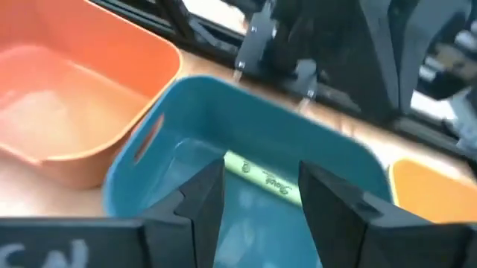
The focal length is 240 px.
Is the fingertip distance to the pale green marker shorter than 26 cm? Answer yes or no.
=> yes
